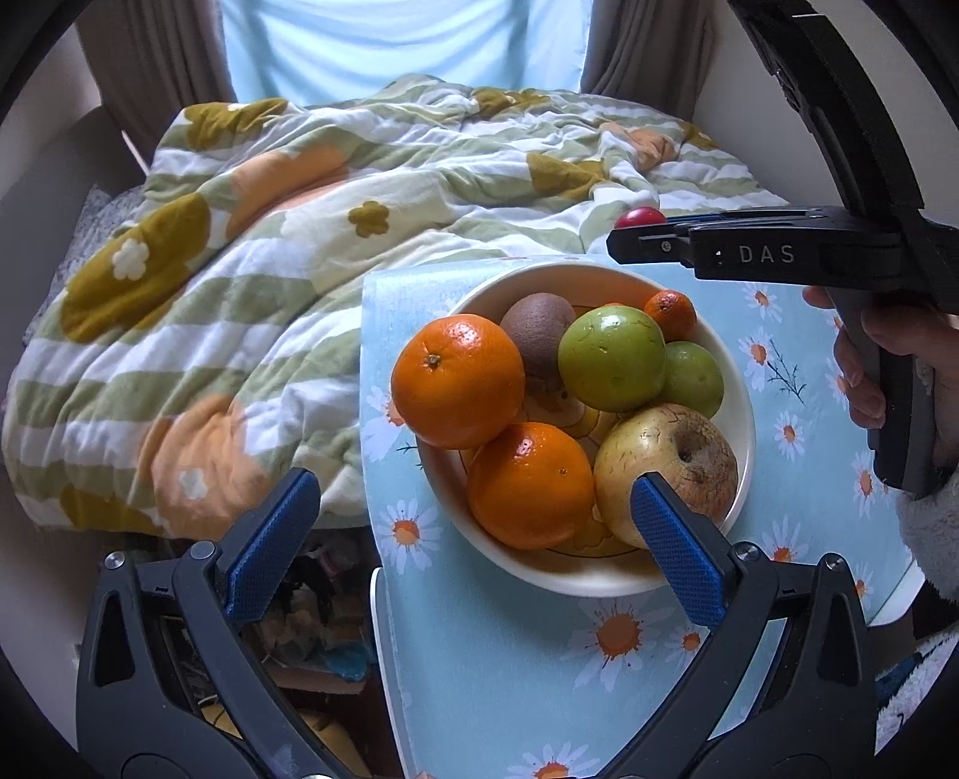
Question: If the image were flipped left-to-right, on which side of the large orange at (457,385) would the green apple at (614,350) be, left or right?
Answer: left

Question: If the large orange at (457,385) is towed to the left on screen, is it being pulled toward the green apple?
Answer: no

